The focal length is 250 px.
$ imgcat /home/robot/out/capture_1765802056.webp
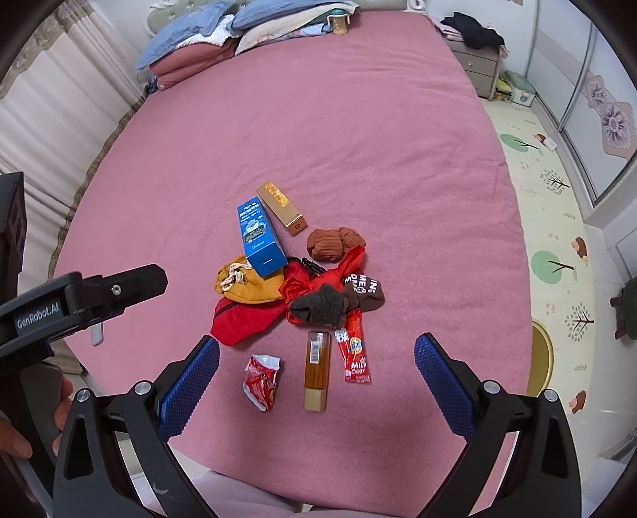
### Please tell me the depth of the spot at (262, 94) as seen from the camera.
25.6 inches

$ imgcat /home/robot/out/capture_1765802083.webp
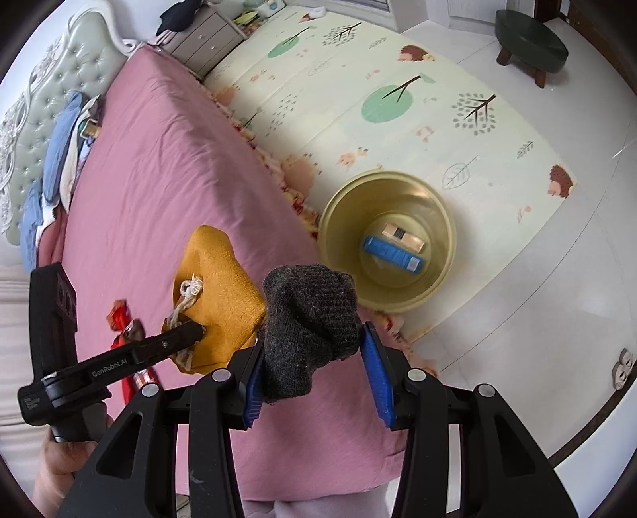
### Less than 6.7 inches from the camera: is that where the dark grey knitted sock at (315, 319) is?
yes

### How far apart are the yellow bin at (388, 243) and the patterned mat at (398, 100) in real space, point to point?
21.3 inches

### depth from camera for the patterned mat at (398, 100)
27.4 inches

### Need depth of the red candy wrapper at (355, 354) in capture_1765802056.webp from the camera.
12.5 inches

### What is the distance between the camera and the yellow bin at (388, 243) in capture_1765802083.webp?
26.8 inches

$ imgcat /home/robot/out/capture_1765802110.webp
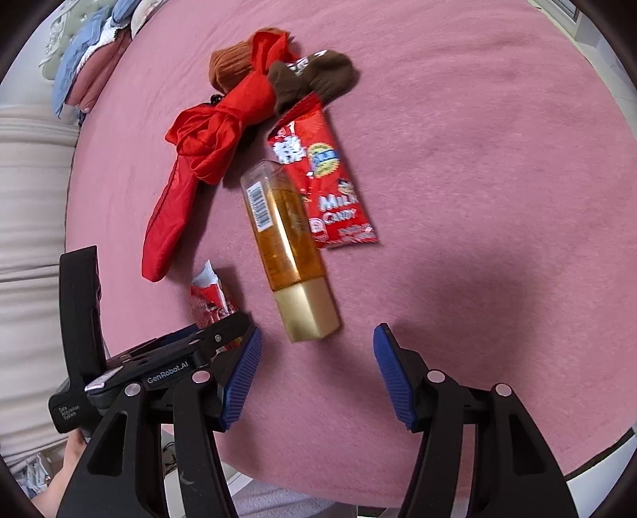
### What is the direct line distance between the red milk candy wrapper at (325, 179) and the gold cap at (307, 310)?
3.1 inches

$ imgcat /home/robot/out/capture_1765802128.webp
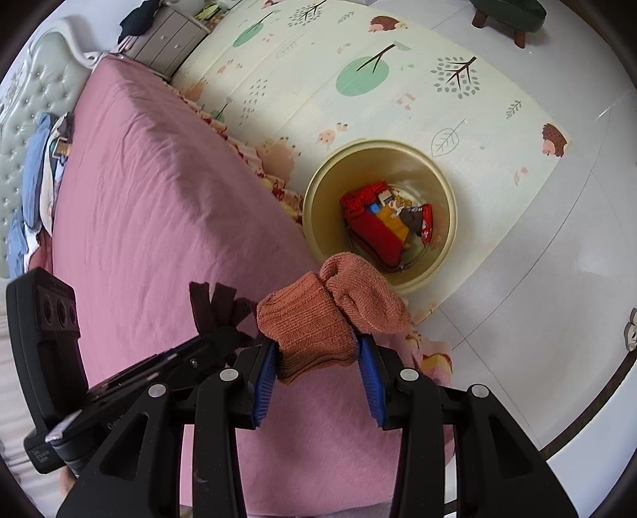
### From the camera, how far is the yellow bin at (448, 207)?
14.7 inches

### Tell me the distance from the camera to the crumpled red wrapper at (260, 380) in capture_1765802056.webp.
13.5 inches

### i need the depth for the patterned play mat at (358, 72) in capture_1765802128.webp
24.9 inches

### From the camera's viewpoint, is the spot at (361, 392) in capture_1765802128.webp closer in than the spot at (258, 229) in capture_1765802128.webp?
yes

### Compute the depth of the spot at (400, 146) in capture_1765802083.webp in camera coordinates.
27.6 inches

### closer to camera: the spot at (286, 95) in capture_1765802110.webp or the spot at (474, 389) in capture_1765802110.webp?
the spot at (474, 389) in capture_1765802110.webp

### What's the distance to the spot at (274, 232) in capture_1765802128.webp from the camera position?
13.4 inches

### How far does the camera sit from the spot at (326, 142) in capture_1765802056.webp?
19.4 inches

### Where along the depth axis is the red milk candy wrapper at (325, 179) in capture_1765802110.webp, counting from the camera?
5.5 inches

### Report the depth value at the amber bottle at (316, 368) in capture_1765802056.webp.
12.7 inches

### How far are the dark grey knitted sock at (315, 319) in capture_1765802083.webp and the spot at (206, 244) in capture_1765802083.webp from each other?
4.2 inches

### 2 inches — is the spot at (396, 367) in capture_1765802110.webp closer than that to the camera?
no

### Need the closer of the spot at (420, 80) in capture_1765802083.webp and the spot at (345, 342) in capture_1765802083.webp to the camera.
the spot at (345, 342) in capture_1765802083.webp

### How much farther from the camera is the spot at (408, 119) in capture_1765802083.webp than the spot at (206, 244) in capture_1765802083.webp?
20.7 inches

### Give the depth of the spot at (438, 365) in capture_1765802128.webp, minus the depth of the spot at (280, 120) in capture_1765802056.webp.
-7.8 inches

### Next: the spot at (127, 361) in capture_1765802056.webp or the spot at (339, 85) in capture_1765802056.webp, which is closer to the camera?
the spot at (127, 361) in capture_1765802056.webp

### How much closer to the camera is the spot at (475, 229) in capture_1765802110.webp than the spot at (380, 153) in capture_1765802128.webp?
12.5 inches

